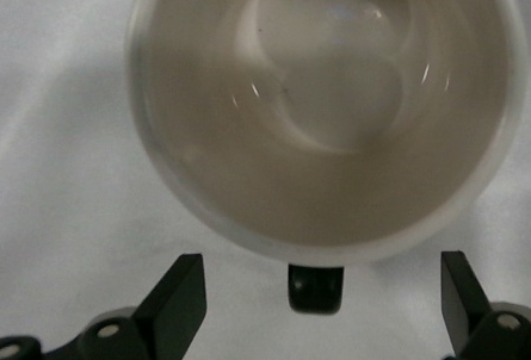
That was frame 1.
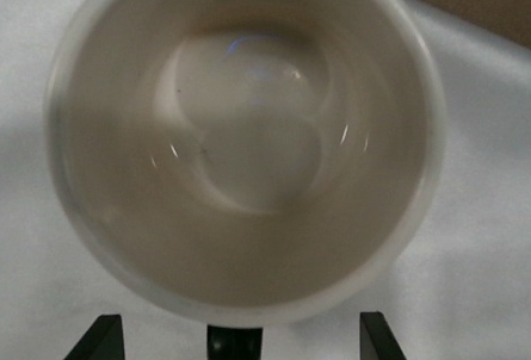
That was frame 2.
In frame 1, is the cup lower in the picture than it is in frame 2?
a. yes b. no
b

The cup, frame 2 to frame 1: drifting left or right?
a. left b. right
b

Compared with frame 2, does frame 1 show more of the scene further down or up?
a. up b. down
b

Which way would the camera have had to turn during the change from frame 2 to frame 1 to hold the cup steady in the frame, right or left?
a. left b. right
b

